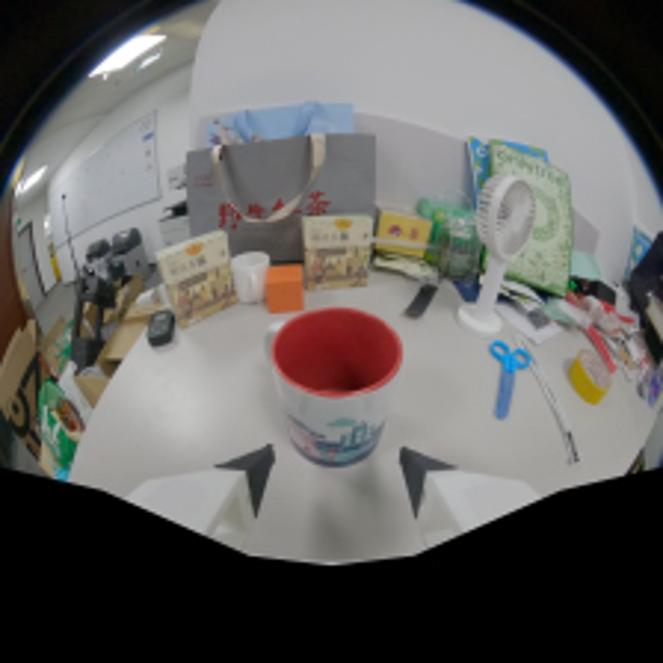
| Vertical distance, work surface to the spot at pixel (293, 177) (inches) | 7 |
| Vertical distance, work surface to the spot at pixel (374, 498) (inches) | 0 |
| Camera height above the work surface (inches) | 8 |
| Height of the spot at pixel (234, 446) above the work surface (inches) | 0 |
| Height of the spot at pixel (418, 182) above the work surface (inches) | 6 |
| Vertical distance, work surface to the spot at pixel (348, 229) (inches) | 4 |
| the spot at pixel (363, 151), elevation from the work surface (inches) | 8 |
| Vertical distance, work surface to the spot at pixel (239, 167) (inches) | 8 |
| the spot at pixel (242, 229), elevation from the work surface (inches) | 4 |
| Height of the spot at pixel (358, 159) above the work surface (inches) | 8 |
